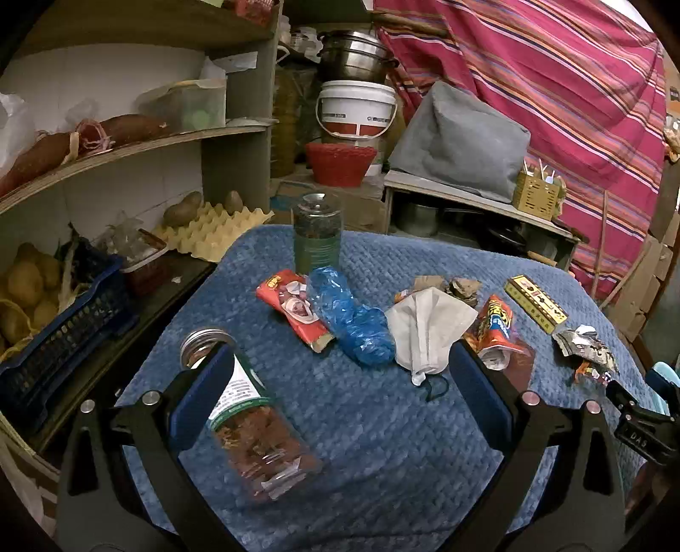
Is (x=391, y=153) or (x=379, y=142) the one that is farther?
(x=391, y=153)

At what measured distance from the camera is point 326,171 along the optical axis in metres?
0.758

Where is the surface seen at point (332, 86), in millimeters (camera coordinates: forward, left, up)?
(793, 26, 673)

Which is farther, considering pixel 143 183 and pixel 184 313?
pixel 143 183

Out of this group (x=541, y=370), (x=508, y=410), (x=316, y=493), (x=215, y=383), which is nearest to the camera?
(x=508, y=410)

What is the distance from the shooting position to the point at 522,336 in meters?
0.289

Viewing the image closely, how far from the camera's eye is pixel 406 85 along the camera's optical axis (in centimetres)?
92.8

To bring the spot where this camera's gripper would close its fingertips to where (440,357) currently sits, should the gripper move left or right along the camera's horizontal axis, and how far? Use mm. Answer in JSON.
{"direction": "right", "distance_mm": 100}

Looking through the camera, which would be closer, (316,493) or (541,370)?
(316,493)

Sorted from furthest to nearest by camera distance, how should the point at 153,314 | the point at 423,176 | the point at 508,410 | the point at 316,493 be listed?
the point at 423,176 > the point at 153,314 > the point at 316,493 > the point at 508,410

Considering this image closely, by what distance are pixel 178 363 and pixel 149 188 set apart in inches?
23.47

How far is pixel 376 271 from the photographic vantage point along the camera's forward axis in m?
0.390

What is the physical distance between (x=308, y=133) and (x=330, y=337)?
932 millimetres

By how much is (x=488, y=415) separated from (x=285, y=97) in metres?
0.961

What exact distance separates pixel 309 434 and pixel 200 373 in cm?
14.3

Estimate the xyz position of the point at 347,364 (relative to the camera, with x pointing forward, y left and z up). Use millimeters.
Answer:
(249, -8, -94)

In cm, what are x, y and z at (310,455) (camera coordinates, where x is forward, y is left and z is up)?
(14.3, 2.0, -12.4)

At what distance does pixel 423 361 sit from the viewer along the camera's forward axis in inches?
8.96

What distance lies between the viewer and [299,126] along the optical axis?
3.112 feet

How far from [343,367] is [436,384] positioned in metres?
0.095

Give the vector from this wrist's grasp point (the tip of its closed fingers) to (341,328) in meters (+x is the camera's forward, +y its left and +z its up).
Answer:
(0.122, -0.002, -0.022)

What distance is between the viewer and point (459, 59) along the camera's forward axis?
76.1 cm

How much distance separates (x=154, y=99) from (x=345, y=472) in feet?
2.291

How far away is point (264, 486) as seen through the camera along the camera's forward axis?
0.113 m

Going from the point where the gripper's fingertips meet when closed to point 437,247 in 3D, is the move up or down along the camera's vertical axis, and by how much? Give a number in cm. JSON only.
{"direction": "up", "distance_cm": 7.7}

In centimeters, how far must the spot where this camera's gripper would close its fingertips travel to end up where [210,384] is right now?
6.9

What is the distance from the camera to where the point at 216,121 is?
51.1 centimetres
